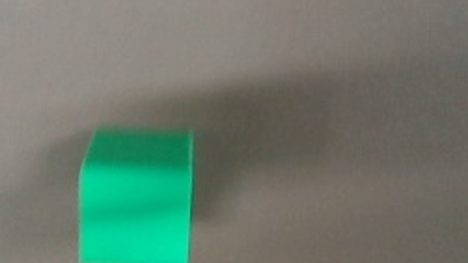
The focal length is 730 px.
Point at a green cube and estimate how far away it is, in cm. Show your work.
Pixel: (137, 202)
Endpoints: (79, 199), (193, 204)
Apparent size = sqrt((193 - 79)**2 + (204 - 199)**2) = 114 px
Real size ~ 3.4 cm
Distance from the camera = focal length * real size / apparent size = 730 * 3.4 / 114 = 21.8 cm
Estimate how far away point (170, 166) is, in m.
0.216
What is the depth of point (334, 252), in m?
0.253
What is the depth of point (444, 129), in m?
0.241
